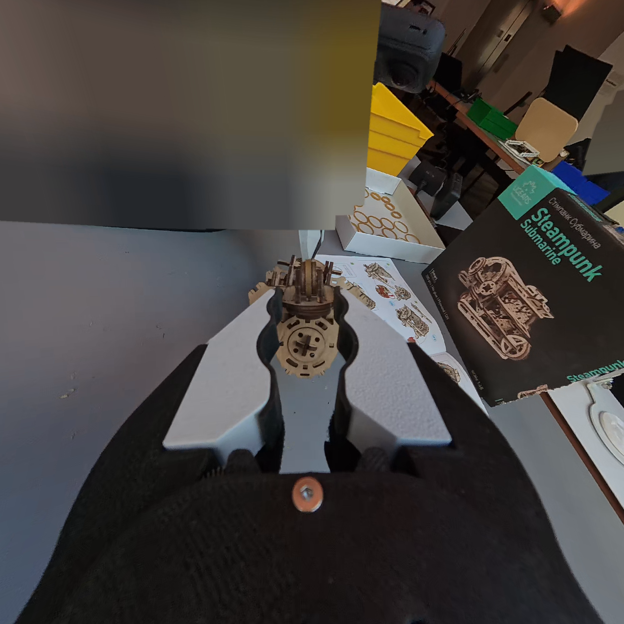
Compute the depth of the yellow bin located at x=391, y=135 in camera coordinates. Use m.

Looks like 0.450 m.

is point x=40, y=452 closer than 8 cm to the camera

No.

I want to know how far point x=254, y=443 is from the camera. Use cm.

Point x=254, y=443 sits about 7.1 cm away.

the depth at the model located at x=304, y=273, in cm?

That's 14.7 cm.

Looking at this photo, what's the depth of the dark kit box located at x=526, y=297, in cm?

Looks like 26.2 cm.

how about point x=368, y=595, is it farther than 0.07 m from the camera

No.

